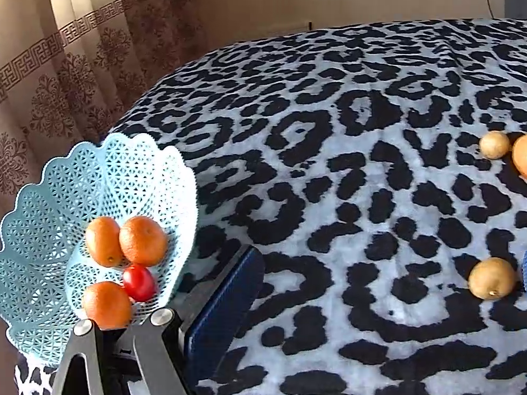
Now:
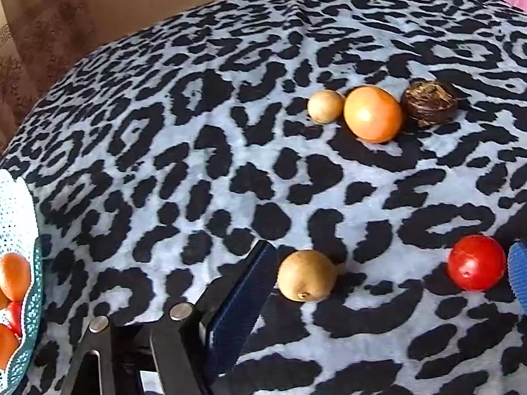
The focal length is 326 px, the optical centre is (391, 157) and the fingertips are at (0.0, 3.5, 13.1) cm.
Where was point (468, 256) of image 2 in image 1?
out of view
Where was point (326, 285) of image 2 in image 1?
[509, 288]
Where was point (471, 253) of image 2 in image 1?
out of view
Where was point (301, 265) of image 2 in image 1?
[496, 269]
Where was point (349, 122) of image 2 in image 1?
[516, 162]
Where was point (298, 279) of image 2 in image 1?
[493, 280]
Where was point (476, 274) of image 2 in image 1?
out of view
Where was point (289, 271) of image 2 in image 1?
[484, 273]
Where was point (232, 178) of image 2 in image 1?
[414, 192]
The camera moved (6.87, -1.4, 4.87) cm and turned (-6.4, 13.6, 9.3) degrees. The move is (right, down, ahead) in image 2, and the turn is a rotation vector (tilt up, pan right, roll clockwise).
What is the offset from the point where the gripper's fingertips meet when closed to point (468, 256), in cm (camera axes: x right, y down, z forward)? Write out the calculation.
Match in image 1: out of view, so can't triangulate
Depth by eye: about 15.0 cm
Right of the camera: about 3.7 cm
Down from the camera: about 4.8 cm
From the fingertips = (right, down, depth) - fingertips = (3.7, 4.8, 15.0) - (0.0, 3.5, 13.1) = (3.7, 1.3, 1.9) cm
If I closed now, would that point be between the fingertips? maybe
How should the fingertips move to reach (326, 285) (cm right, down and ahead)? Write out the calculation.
Match in image 1: (509, 288)
Lens distortion: too large to triangulate
Depth by eye: about 14.6 cm
Right of the camera: about -3.1 cm
Down from the camera: about 6.2 cm
From the fingertips = (right, down, depth) - fingertips = (-3.1, 6.2, 14.6) - (0.0, 3.5, 13.1) = (-3.1, 2.7, 1.5) cm
If I closed now, would that point be between the fingertips? no
